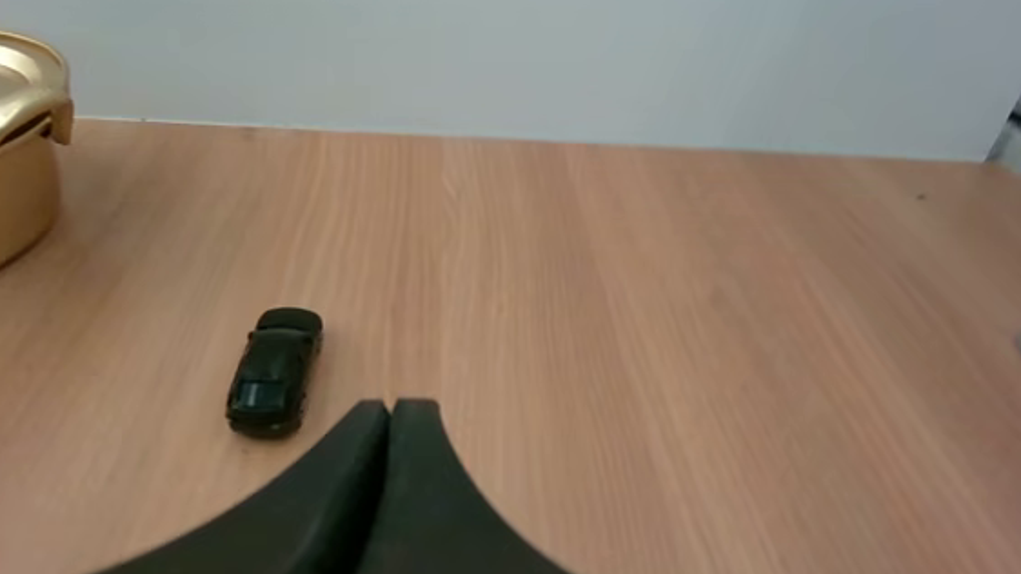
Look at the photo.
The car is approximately 0.027m in width.
